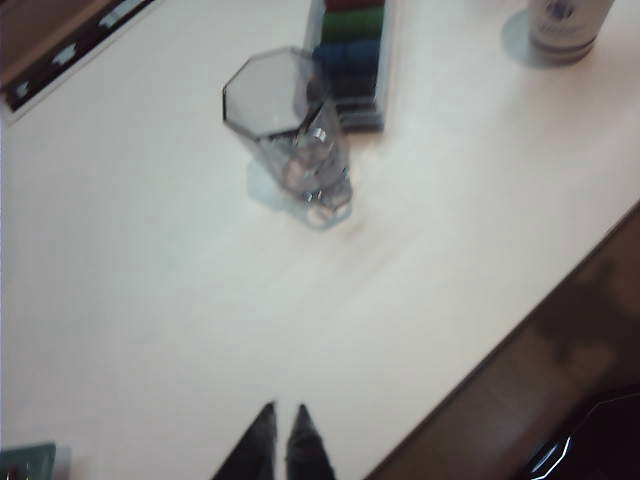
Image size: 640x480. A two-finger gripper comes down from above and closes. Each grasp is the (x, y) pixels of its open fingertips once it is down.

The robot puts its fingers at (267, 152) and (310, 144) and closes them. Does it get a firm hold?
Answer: No

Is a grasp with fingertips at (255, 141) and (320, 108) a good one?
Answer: No

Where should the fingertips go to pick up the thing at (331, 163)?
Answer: [[233, 152], [342, 96]]

